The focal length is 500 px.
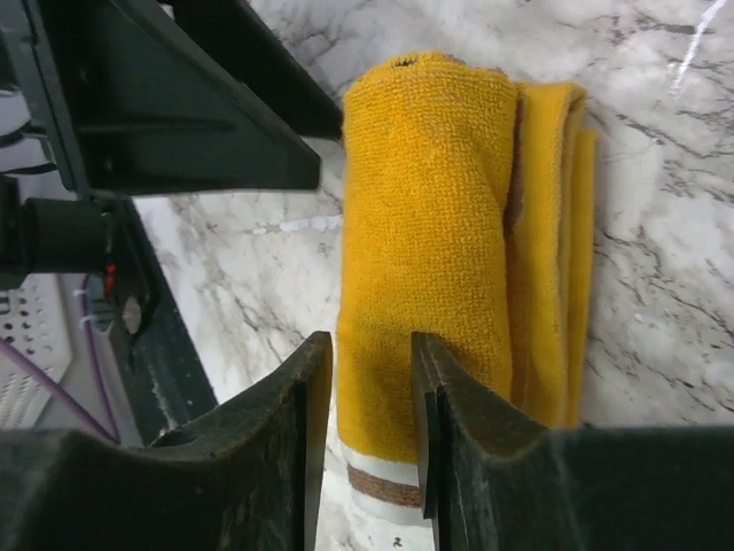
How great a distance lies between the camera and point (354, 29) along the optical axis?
231 millimetres

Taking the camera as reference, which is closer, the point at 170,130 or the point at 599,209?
the point at 599,209

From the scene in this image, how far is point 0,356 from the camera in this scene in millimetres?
507

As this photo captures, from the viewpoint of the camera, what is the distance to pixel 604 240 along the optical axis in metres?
0.15

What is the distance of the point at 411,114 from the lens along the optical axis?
0.440 feet

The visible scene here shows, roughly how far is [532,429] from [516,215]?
0.278ft

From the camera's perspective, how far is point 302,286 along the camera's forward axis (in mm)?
261

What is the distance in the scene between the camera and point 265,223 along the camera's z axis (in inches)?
11.23

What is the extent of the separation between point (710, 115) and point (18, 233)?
432 millimetres

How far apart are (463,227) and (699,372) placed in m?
0.08

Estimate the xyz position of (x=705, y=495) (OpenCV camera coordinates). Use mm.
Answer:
(21, 14, 30)

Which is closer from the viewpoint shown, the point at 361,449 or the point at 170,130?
the point at 361,449

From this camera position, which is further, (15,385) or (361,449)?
(15,385)

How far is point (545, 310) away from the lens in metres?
0.14

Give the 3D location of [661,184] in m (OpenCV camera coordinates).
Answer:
(0.085, -0.026, 0.138)

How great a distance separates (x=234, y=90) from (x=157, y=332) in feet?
0.91

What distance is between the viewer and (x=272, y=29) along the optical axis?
0.28m
